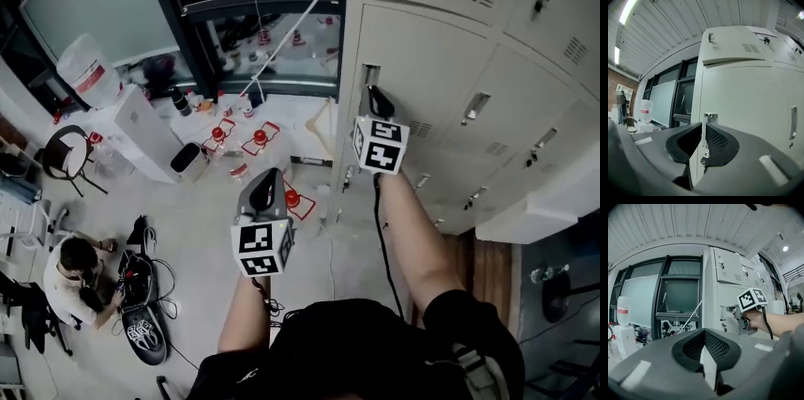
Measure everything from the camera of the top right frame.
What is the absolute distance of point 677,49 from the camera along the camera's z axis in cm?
120.5

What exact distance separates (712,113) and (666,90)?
5.856 ft

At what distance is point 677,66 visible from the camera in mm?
1632

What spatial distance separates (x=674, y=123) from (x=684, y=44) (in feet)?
6.396

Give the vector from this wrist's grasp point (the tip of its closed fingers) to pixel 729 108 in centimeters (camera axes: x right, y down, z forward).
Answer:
(7.1, -2.1, 4.2)

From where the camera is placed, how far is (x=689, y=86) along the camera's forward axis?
128.4cm

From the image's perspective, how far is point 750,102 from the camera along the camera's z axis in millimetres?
134

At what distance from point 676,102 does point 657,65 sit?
1.780 m

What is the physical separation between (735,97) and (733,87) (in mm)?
31

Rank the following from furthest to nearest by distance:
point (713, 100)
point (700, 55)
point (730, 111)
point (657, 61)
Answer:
point (657, 61), point (700, 55), point (713, 100), point (730, 111)

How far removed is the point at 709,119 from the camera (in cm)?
15.9

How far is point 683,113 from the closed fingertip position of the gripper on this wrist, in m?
1.305

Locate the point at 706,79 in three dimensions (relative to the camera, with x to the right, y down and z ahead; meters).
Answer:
(0.002, -0.065, 0.193)

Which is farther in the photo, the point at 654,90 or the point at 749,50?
the point at 654,90

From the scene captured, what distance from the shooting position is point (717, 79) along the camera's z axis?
180mm

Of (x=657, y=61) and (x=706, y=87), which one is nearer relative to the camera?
(x=706, y=87)

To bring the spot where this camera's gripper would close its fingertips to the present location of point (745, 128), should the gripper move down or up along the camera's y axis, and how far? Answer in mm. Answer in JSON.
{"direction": "down", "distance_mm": 29}

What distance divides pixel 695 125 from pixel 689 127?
0.014m

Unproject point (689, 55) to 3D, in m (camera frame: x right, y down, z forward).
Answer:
(-0.437, -1.141, 1.317)

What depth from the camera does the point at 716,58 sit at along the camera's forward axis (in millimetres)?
186

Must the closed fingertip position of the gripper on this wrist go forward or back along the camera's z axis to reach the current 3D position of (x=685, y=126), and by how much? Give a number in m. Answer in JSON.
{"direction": "back", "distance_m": 0.020}

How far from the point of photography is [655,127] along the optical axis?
4.819 ft

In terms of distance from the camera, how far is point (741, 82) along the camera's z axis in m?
0.152

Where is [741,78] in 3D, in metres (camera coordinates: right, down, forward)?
(0.109, -0.059, 0.154)

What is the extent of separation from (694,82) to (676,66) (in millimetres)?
1058

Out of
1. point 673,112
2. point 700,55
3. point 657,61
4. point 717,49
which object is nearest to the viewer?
point 717,49
